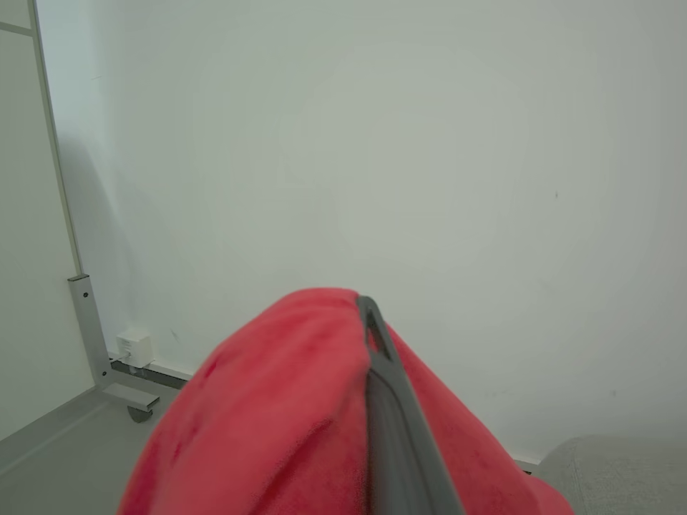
(1) 0.2 m: is the spot at pixel (496,74) farther than that from the camera? Answer yes or no.
Solution: yes
(2) Depth reading at the spot at pixel (680,34) (metres)? Leave out the unit.
Solution: 0.443
(3) I need the actual distance from the spot at pixel (680,34) to the spot at pixel (342,94), not the on-screen one. Give it in metres. Leave out the unit.
Solution: 0.486
(4) Which lies at a shorter distance from the camera: the spot at pixel (342,94) or the spot at pixel (89,258)?
Solution: spot at pixel (342,94)
